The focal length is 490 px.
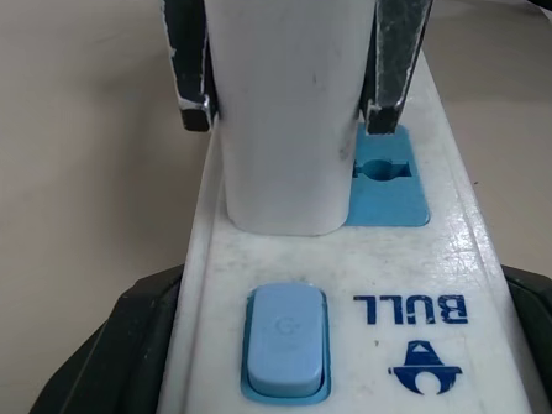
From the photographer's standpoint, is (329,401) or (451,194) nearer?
(329,401)

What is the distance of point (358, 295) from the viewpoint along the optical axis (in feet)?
0.261

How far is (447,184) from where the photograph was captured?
0.327ft

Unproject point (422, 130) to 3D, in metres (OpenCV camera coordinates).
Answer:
(0.034, -0.018, 0.113)

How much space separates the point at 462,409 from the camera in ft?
0.215

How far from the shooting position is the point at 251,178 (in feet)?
0.268

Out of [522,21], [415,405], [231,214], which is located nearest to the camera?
[415,405]

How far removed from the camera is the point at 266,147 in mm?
76

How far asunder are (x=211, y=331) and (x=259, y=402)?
0.044 feet

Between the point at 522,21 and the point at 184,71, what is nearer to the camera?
the point at 184,71

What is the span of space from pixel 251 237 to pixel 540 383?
0.052 meters

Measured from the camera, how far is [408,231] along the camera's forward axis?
9.0 centimetres

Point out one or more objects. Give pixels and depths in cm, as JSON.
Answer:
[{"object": "white charger", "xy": [280, 79], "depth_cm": 6.7}]

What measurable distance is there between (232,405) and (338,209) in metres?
0.039

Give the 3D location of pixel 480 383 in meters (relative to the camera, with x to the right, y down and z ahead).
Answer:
(0.030, 0.026, 0.068)

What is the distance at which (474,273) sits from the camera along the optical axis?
82 millimetres

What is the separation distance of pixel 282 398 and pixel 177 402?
0.015 metres

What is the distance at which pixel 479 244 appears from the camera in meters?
0.088
